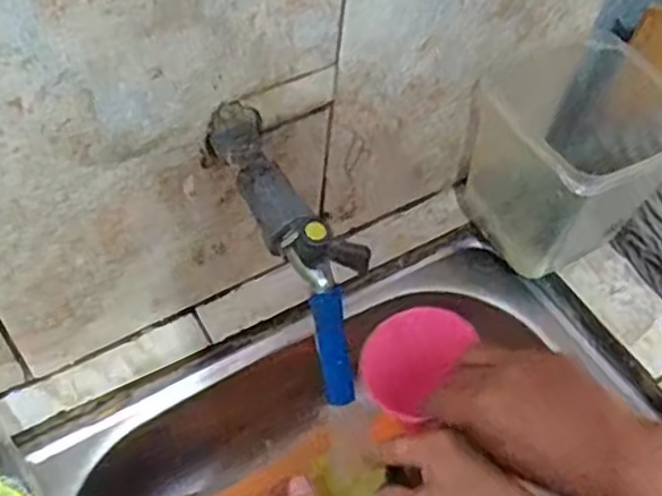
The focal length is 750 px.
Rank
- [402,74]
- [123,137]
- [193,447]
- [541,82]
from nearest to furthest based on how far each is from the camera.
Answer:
[123,137] < [402,74] < [541,82] < [193,447]

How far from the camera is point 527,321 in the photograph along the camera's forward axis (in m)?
0.665

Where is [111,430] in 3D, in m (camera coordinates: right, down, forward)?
(-0.168, 0.140, 0.570)

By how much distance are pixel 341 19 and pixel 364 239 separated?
24.4cm

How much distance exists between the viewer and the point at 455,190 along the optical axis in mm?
697

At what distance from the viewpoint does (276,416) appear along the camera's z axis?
71.0cm

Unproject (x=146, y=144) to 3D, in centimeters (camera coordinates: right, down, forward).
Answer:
(-10.8, -6.0, 43.4)

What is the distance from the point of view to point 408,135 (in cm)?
59.4

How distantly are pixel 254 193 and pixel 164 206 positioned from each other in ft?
0.266

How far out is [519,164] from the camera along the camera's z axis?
59.8 cm

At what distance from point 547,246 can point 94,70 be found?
397mm

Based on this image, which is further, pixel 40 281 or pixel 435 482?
pixel 40 281

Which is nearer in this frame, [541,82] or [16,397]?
[16,397]

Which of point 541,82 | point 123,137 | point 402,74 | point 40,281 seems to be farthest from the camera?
point 541,82

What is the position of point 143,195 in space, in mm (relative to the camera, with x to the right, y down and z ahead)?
(-117, -33, 467)

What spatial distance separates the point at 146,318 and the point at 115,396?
0.210 ft

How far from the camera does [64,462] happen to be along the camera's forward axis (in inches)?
21.45

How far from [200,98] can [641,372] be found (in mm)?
418

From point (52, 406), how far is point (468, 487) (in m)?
0.313

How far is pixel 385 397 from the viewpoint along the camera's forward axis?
0.490m

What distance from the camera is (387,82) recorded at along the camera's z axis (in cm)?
52.3

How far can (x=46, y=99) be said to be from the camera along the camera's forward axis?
371 millimetres

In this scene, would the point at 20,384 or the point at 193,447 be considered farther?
the point at 193,447
